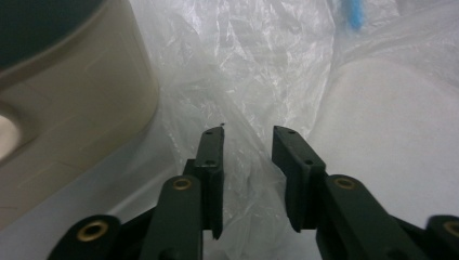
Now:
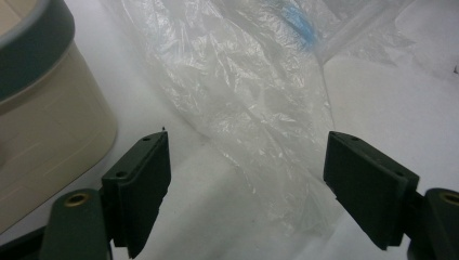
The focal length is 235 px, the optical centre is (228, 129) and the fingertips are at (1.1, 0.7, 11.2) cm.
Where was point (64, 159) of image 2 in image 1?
[102, 133]
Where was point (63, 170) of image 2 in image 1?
[100, 145]
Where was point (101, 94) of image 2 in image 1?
[145, 54]
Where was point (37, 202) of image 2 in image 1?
[71, 176]
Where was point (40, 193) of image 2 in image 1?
[75, 168]
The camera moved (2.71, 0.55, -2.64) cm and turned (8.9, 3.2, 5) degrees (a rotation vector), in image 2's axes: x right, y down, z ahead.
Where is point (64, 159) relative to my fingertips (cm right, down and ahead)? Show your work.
Same point in image 1: (102, 133)
Lens distortion: small
With the camera's turn undone = (102, 133) rotated by (-8.9, -3.2, -5) degrees = (84, 183)
Shift in y = 183 - 159 = 24 px
Pixels from centre = 183 - 129 = 54 px
Depth = (focal length * move down - pixels from centre * move ahead) / shift = (235 * 0.55 - 54 * (-2.64)) / 24 = (129.25 - (-142.56)) / 24 = 271.81 / 24 = 11.3 cm
Right of the camera = (x - centre x) * depth / focal length = (64 - 228) * 11.3 / 235 = -7.9 cm
Down from the camera = (y - centre y) * depth / focal length = (159 - 129) * 11.3 / 235 = 1.4 cm
From the fingertips = (right, down, depth) - fingertips = (-7.9, 1.4, 11.3) - (1.1, 0.7, 11.2) = (-9.0, 0.7, 0.1) cm
Between the fingers? no
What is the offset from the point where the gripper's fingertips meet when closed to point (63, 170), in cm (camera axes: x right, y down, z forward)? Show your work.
Same point in image 1: (100, 145)
Lens distortion: small
With the camera's turn undone = (100, 145) rotated by (-8.9, -3.2, -5) degrees = (82, 196)
Shift in y = 196 - 170 = 26 px
Pixels from centre = 196 - 129 = 67 px
Depth = (focal length * move down - pixels from centre * move ahead) / shift = (235 * 0.55 - 67 * (-2.64)) / 26 = (129.25 - (-176.88)) / 26 = 306.13 / 26 = 11.8 cm
Right of the camera = (x - centre x) * depth / focal length = (63 - 228) * 11.8 / 235 = -8.3 cm
Down from the camera = (y - centre y) * depth / focal length = (170 - 129) * 11.8 / 235 = 2.1 cm
From the fingertips = (right, down, depth) - fingertips = (-8.3, 2.1, 11.8) - (1.1, 0.7, 11.2) = (-9.4, 1.4, 0.6) cm
Between the fingers? no
